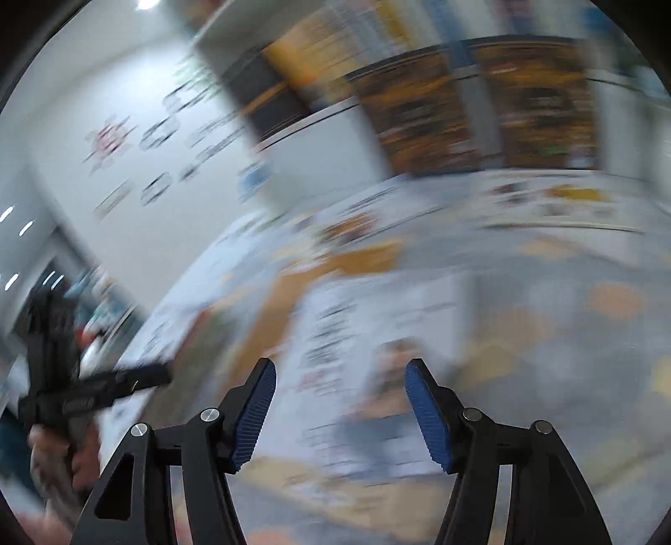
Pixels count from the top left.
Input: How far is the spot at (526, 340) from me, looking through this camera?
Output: 15.1 centimetres.
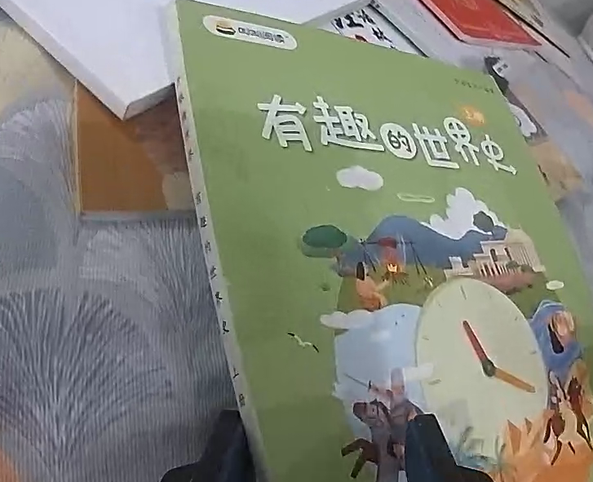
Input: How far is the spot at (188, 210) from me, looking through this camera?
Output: 13.8 centimetres.
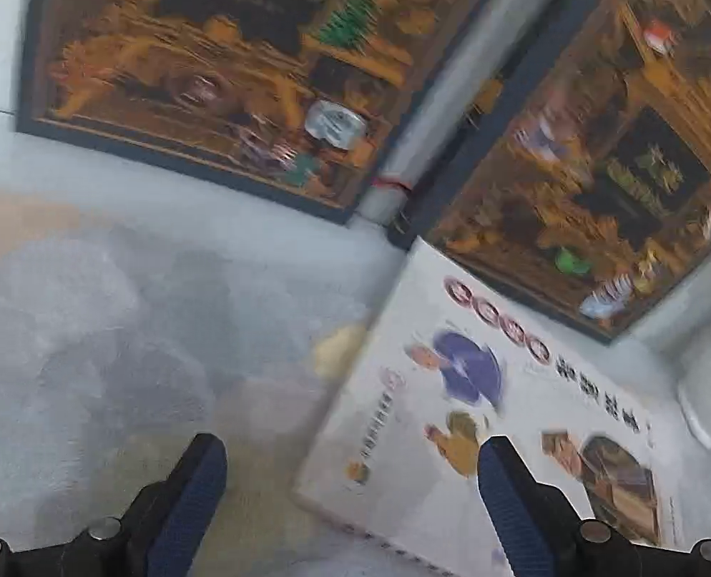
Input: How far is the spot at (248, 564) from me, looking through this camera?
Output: 10.8 centimetres.
